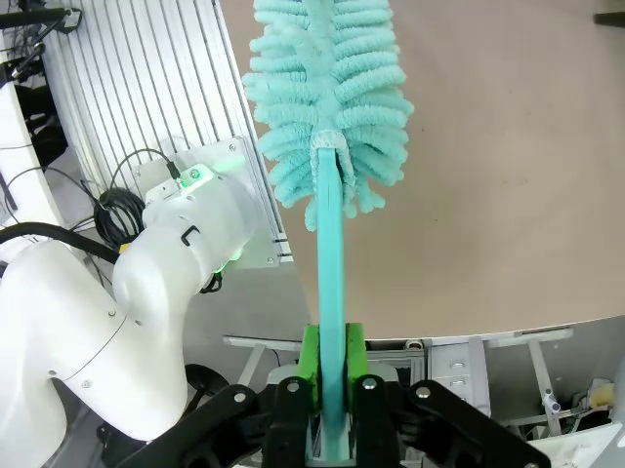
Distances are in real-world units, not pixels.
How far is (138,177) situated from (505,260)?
0.61m

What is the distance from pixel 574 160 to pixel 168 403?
49.0 centimetres

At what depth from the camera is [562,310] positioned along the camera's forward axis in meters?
0.35

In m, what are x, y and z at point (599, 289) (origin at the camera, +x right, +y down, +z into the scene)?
(0.359, 0.055, 0.323)

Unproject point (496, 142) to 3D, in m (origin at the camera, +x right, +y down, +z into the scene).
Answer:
(0.190, -0.099, 0.306)

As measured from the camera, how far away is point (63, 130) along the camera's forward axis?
2.027 ft

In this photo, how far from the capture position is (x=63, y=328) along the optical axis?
0.26 m

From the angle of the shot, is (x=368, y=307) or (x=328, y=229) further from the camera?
(x=368, y=307)

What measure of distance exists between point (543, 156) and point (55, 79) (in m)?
0.84

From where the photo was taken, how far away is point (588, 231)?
0.989 ft

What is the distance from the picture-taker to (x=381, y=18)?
12.8 cm

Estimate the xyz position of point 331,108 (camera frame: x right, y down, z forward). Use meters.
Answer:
(0.011, -0.052, 0.130)

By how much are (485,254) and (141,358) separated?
38.5cm

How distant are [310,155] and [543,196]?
0.30 metres

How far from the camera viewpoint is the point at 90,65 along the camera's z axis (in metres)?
0.52

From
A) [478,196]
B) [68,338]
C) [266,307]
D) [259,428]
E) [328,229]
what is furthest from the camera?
[266,307]

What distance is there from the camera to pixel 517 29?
0.24 m

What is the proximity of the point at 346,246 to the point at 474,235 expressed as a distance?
15.1 centimetres

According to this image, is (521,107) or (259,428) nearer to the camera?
(259,428)

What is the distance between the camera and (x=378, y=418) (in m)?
0.09

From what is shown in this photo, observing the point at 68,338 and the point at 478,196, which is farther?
the point at 478,196

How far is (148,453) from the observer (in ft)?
0.25

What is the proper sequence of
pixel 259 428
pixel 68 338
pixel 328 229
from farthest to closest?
pixel 68 338 > pixel 328 229 > pixel 259 428
